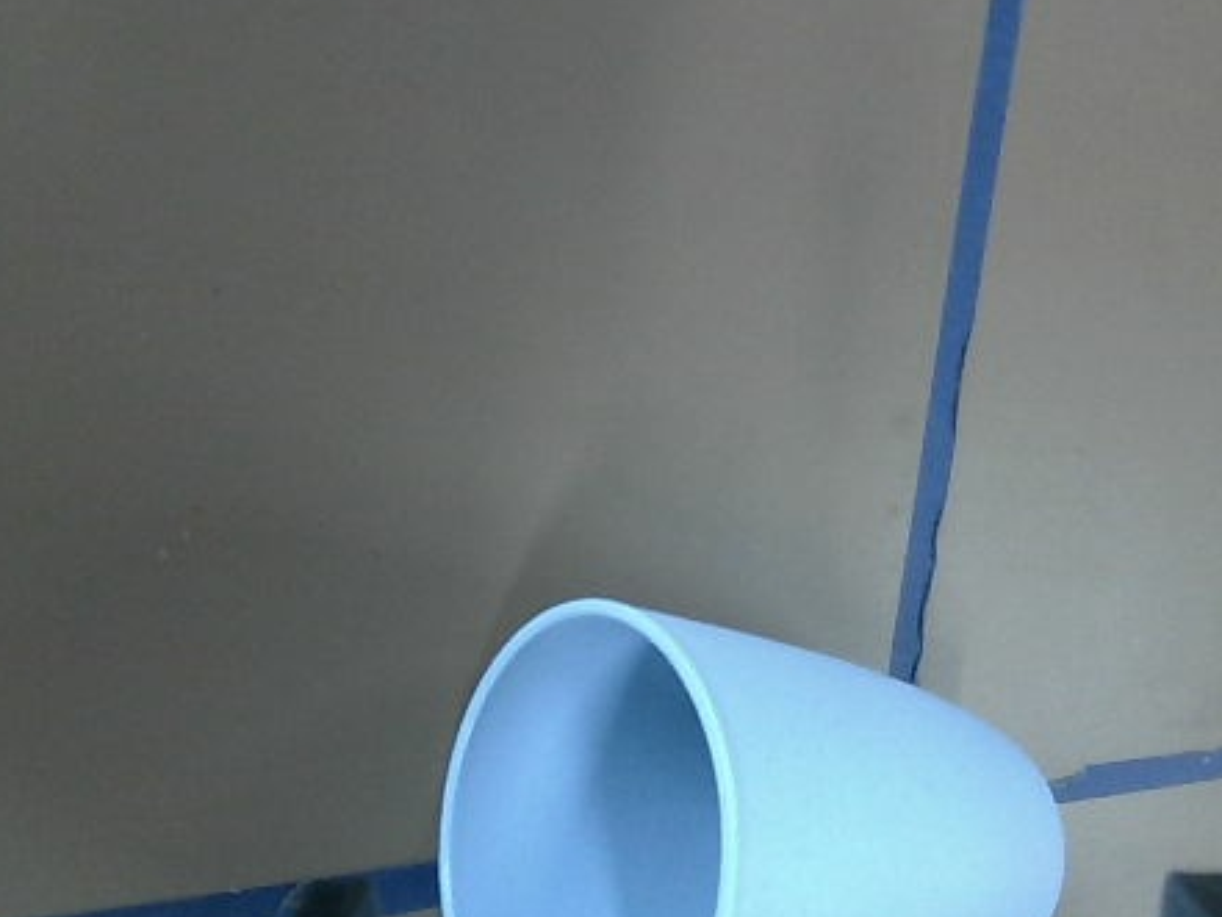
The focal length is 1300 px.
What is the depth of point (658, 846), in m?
0.235
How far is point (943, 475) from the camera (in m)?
0.262
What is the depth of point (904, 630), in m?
0.267
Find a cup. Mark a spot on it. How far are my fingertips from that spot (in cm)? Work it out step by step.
Where the fingertips would meet: at (767, 908), depth ~ 15.9 cm
Cup: at (735, 849), depth ~ 16.4 cm
Forward = object depth - fingertip depth = 16.4 - 15.9 = 0.5 cm
Right of the fingertips ~ -0.4 cm
Down from the fingertips ~ -0.6 cm
Distance = sqrt(forward**2 + right**2 + down**2) = sqrt(0.5**2 + (-0.4)**2 + (-0.6)**2) = 0.9 cm
